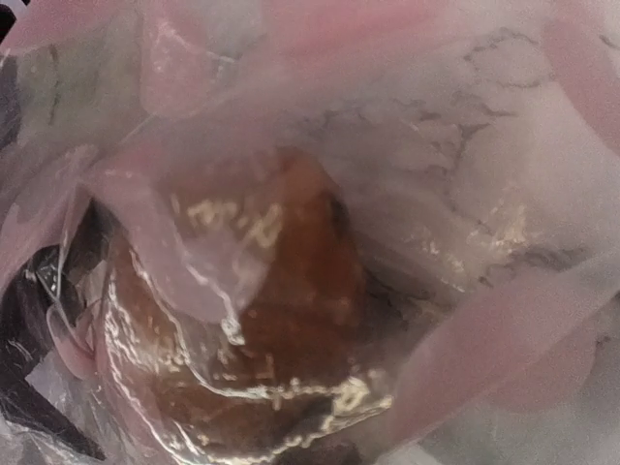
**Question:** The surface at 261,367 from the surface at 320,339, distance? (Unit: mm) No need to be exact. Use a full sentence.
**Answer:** Measured point to point, the surface at 261,367 and the surface at 320,339 are 17 mm apart.

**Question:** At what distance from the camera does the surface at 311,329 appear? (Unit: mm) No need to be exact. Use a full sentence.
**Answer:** As far as I can tell, the surface at 311,329 is 80 mm from the camera.

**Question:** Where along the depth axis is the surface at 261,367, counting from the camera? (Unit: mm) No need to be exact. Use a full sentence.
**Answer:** The surface at 261,367 is at a depth of 79 mm.

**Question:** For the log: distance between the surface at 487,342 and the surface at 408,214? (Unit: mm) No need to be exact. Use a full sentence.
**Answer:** As the crow flies, the surface at 487,342 to the surface at 408,214 is 38 mm.

